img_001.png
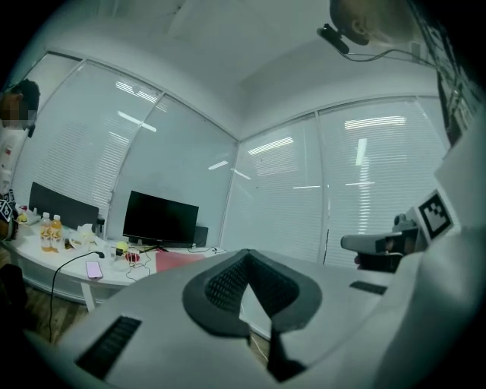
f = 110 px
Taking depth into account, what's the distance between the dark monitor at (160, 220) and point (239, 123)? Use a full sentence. Measured in 3D, the distance from the dark monitor at (160, 220) to point (239, 123) is 1.861 meters.
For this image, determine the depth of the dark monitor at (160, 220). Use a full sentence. The depth of the dark monitor at (160, 220) is 0.853 meters.
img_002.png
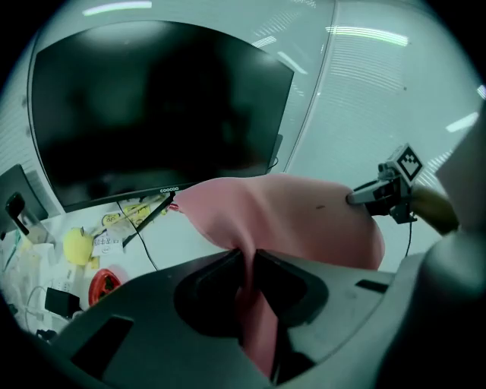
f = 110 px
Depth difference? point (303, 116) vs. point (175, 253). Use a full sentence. The depth of point (303, 116) exceeds that of point (175, 253) by 0.364 meters.
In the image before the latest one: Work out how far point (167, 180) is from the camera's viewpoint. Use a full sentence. Point (167, 180) lies at roughly 1.052 meters from the camera.
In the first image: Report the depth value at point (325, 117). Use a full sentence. In camera coordinates, point (325, 117) has a depth of 0.933 meters.
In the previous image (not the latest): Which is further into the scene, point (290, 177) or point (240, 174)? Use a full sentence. Ranking point (290, 177) and point (240, 174) by depth, the farther comes out as point (240, 174).
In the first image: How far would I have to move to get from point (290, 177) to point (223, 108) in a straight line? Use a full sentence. In the real scene, point (290, 177) and point (223, 108) are separated by 1.575 meters, point to point.
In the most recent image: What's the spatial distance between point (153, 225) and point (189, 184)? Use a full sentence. The vector from point (153, 225) to point (189, 184) has a length of 0.170 meters.
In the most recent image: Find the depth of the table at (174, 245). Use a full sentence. The camera is separated from the table at (174, 245) by 0.256 meters.
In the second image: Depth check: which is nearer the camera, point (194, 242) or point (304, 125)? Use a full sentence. Of point (194, 242) and point (304, 125), nearest the camera position is point (194, 242).
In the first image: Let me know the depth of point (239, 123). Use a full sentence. Along the camera's viewing axis, point (239, 123) is 1.834 meters out.
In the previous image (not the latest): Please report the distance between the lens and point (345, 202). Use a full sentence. From the look of it, point (345, 202) is 0.693 meters from the camera.
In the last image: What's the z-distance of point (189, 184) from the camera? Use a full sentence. Looking through the camera, point (189, 184) is about 0.274 meters away.
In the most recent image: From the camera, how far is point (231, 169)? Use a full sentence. Point (231, 169) has a depth from the camera of 0.320 meters.
